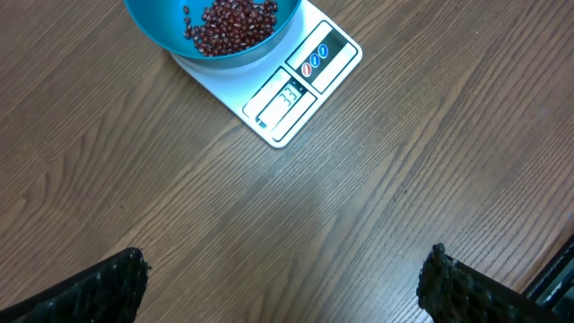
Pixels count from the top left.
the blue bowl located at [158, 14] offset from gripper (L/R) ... left 13 centimeters
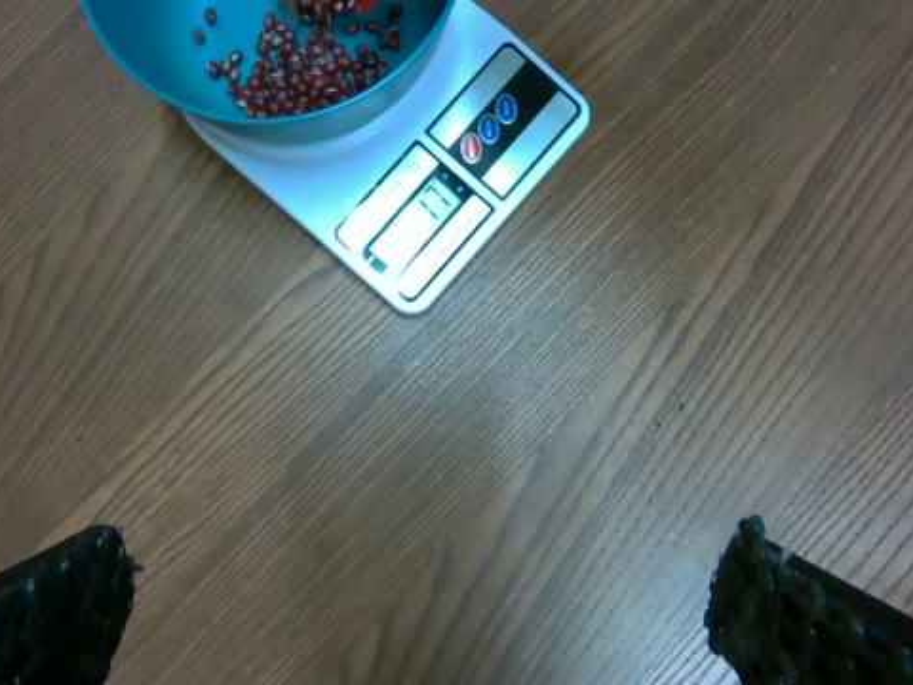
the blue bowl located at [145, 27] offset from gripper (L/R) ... left 13 centimeters
